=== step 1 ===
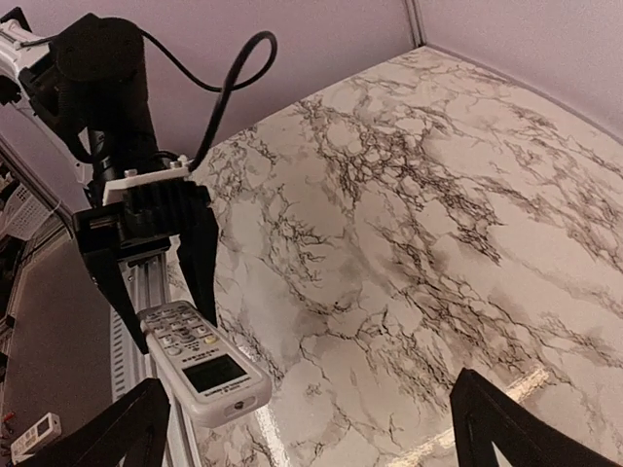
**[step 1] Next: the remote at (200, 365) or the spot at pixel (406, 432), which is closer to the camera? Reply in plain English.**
The remote at (200, 365), it seems.

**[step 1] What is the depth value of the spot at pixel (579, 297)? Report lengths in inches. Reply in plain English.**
Looks like 10.2 in.

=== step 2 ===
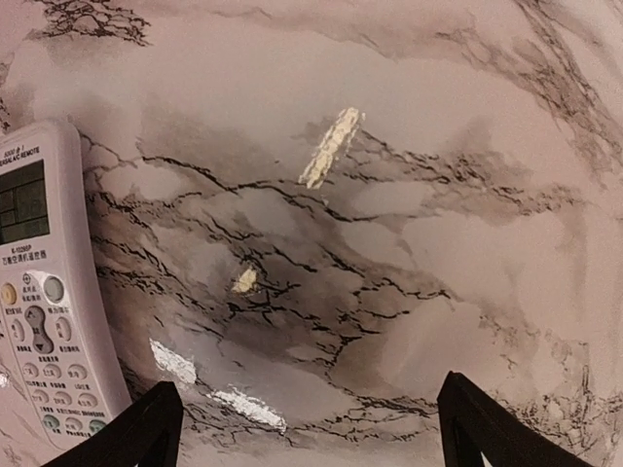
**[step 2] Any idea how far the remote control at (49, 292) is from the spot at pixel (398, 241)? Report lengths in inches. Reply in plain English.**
Estimated: 4.8 in.

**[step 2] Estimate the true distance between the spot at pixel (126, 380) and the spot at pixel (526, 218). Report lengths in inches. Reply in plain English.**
Looks like 6.9 in.

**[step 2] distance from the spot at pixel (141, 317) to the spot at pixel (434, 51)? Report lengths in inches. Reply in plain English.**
It comes to 6.0 in.

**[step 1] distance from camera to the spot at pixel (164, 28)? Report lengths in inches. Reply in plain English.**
21.7 in, roughly.

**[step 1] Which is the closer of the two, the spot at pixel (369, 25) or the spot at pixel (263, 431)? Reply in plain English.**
That's the spot at pixel (263, 431).

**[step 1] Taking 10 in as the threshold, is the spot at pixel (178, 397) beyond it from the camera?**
No.

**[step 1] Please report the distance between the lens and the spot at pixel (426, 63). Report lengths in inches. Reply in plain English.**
25.4 in.

